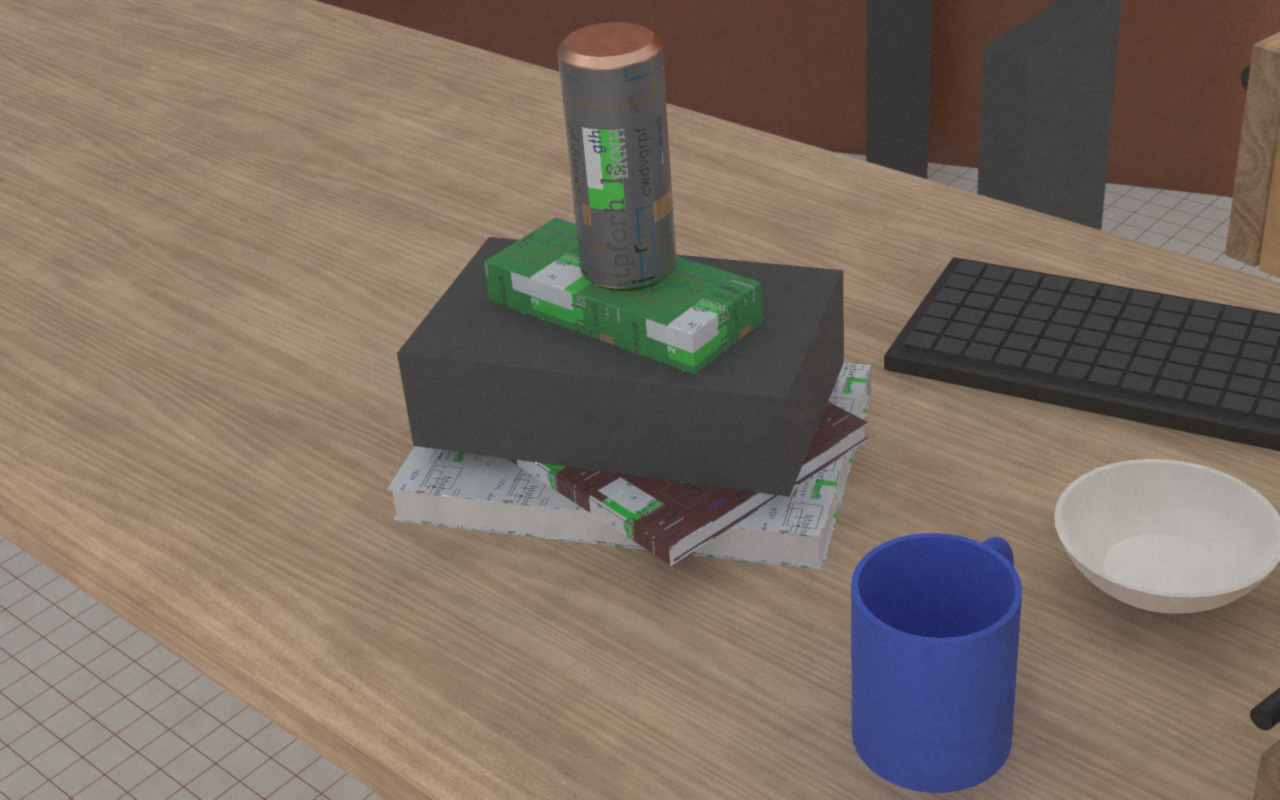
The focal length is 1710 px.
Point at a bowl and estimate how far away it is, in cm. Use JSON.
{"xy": [1168, 534], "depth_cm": 90.3}
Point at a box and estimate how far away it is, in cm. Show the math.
Position in the image: (624, 396)
Edge pixels: (403, 344), (834, 385)
Apparent size = √((834 - 403)² + (385 - 344)²) = 433 px
Physical size ≈ 24.2 cm
Depth = focal length × physical size / apparent size = 1710 × 24.2 / 433 = 95.6 cm
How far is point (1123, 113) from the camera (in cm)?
298.8
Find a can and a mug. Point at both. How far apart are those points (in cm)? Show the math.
Can: pixel (619, 154), depth ≈ 86.7 cm
Mug: pixel (928, 684), depth ≈ 73.5 cm
Difference across the image ≈ 28.2 cm
Depth difference = 86.7 - 73.5 = 13.2 cm
Distance = √(difference across the image² + depth difference²) = √(28.2² + 13.2²) = 31.1 cm
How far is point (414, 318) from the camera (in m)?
1.154
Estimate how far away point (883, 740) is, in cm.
76.7
